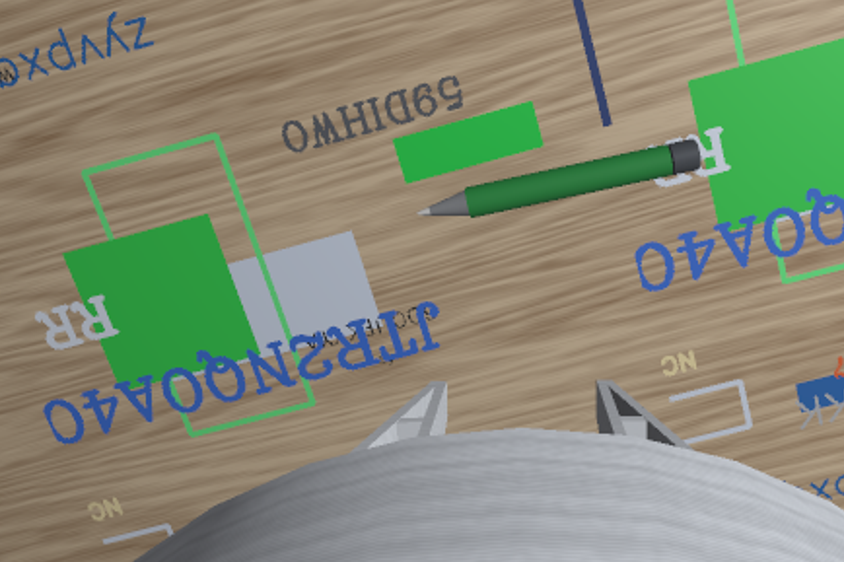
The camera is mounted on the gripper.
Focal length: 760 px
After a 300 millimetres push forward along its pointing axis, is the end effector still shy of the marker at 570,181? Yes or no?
No

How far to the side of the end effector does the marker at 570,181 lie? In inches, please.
Right 0.9 inches

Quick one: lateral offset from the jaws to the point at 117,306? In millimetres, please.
Left 197 millimetres

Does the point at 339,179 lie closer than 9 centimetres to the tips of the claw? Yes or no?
No

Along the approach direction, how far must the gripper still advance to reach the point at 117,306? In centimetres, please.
21.0 centimetres

